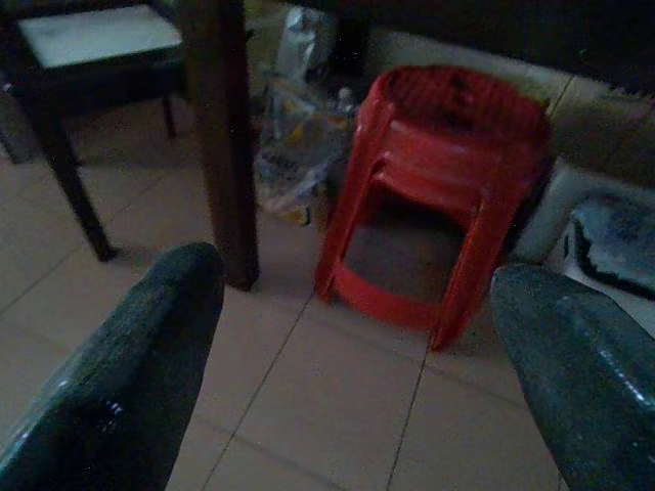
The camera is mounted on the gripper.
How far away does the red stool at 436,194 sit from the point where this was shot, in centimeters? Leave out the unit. 62.6
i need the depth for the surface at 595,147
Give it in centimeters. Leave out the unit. 87.2
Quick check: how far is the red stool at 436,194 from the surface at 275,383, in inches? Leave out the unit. 18.8
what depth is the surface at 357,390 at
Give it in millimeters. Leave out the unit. 821
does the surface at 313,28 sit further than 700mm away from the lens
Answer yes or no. Yes
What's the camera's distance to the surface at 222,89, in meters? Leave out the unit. 0.572
